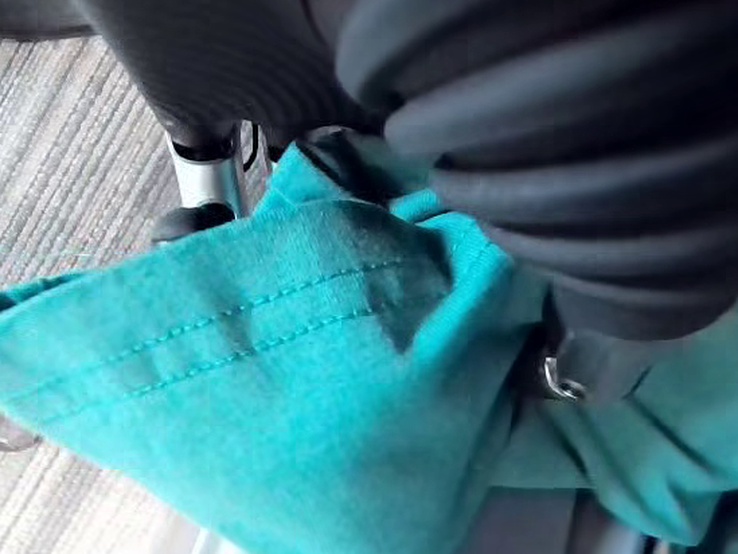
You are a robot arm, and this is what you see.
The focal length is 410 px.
Query: So is the teal cloth at <289, 398> further from the camera than 10 cm, would you say? Answer yes or no.
Result: no
Query: Find the distance between the point at <168, 365> and the camera.
Result: about 6.9 cm
Query: How far away does the point at <707, 479> sit from the point where this was shot?
Result: about 9.5 cm
Query: Camera distance of the point at <549, 534>?
Result: about 9.6 cm
Query: Estimate how far from the lens the point at <325, 537> is.
Result: about 7.9 cm
